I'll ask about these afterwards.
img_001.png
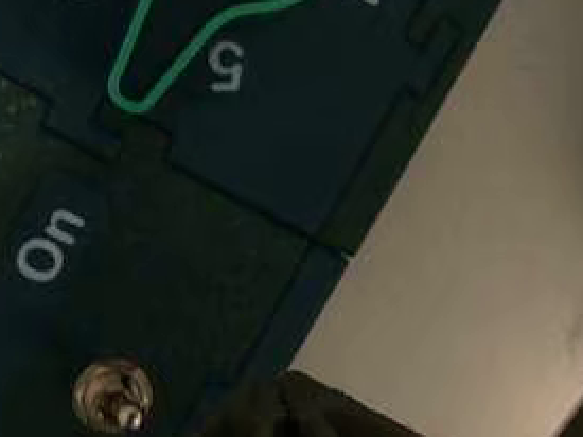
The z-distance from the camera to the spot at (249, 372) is 20cm.
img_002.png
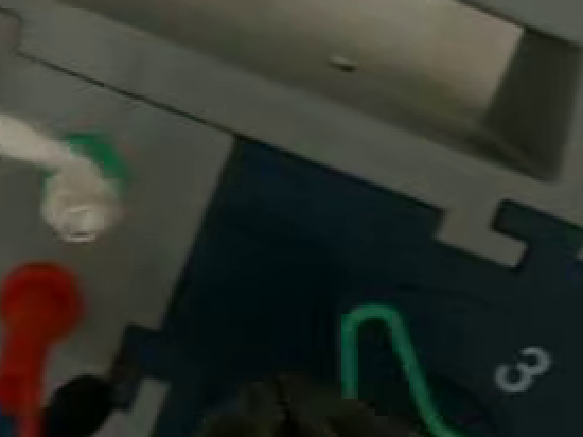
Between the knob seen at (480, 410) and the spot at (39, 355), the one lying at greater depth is the knob seen at (480, 410).
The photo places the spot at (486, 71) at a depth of 23cm.
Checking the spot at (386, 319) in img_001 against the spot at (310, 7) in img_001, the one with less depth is the spot at (310, 7) in img_001.
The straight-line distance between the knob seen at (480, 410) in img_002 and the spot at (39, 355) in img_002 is 8cm.
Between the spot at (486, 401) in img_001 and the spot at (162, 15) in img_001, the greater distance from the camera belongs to the spot at (486, 401) in img_001.
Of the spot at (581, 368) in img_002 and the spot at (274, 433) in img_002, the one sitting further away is the spot at (581, 368) in img_002.
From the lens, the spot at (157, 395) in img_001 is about 19cm away.
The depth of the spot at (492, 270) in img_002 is 16cm.
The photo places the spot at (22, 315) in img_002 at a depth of 14cm.
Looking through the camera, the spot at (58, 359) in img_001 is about 19cm away.
